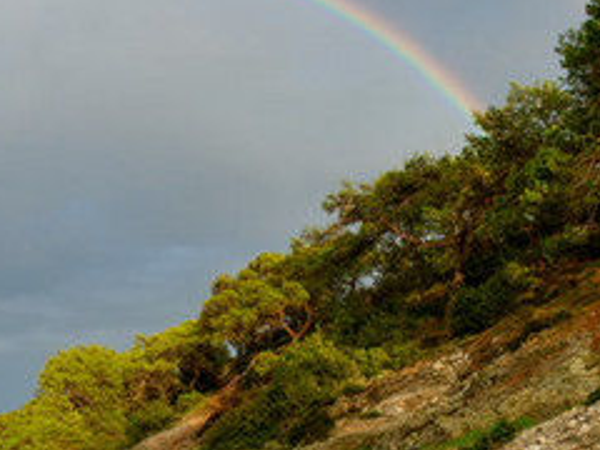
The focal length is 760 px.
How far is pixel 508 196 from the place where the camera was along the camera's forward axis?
31.4m

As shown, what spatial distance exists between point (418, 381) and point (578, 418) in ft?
40.9

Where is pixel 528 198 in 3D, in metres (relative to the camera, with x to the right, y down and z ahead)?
(6.62, -0.71, 24.72)

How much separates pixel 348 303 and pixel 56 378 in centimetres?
1738

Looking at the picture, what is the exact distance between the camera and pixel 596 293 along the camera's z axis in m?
26.6

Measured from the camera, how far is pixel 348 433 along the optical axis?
24630 mm

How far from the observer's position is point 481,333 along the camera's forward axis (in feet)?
98.8

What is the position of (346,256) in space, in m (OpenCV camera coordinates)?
(2.07, 1.81, 42.32)

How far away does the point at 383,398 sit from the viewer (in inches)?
1074

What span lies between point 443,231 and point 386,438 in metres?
16.4

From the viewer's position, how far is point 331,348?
3285cm

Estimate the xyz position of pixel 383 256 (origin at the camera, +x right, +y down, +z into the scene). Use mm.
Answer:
(3971, 1775, 41589)

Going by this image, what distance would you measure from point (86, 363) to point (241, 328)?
9458 millimetres

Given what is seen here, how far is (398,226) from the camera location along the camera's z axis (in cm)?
4006

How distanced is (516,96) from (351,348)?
13350mm

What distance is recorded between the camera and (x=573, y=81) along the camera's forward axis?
30638 mm

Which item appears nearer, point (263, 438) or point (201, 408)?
point (263, 438)

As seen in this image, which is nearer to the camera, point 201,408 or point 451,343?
point 451,343

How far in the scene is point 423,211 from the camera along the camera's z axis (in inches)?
1433

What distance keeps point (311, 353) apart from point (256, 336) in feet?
49.0
